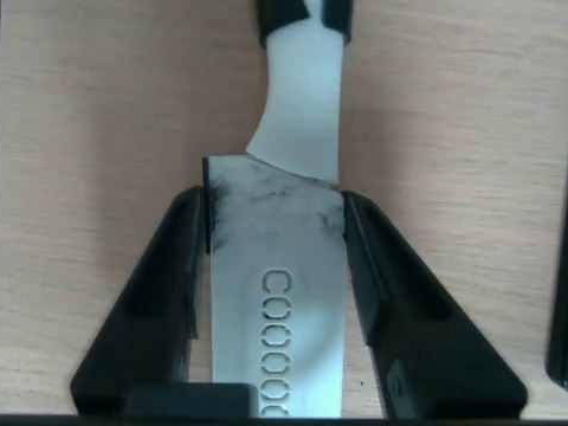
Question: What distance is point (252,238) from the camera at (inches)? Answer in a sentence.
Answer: I'd say 4.8 in.

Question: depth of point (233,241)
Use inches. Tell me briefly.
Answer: Roughly 4.8 in from the viewpoint.

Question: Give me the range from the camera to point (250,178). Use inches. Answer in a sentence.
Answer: The depth is 4.9 in.

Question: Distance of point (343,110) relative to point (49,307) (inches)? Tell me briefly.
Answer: Looks like 5.4 in.

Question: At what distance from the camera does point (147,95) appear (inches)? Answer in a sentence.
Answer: I'd estimate 5.7 in.

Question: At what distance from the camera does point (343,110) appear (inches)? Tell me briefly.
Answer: Approximately 6.0 in.

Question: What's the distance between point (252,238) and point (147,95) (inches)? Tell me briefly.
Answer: Straight line: 2.8 in.

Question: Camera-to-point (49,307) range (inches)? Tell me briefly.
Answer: Somewhere near 5.5 in.

